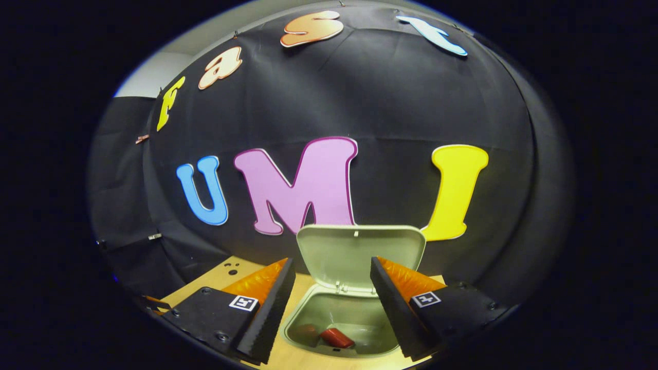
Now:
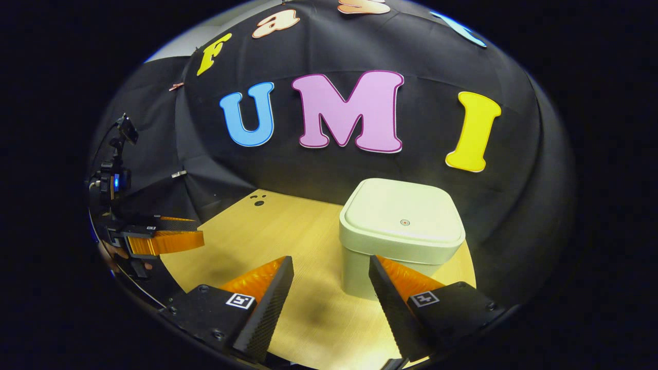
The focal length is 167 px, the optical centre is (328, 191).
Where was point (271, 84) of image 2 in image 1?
[216, 159]
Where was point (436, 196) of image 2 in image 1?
hidden
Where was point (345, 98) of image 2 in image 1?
[290, 182]
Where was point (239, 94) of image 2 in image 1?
[191, 167]
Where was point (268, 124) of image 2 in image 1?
[221, 205]
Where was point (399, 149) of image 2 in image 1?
hidden
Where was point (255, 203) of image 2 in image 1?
[229, 272]
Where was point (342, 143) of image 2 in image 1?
[296, 231]
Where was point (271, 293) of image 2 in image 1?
on the gripper
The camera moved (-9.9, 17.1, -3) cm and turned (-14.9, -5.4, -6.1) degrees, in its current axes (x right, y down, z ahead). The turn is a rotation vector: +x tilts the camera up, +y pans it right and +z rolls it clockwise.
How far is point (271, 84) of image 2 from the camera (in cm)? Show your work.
In image 1: (216, 159)
Lens distortion: too large to triangulate
Depth ≈ 45.9 cm
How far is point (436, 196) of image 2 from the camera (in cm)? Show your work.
In image 1: hidden, so can't triangulate
Depth ≈ 28.2 cm
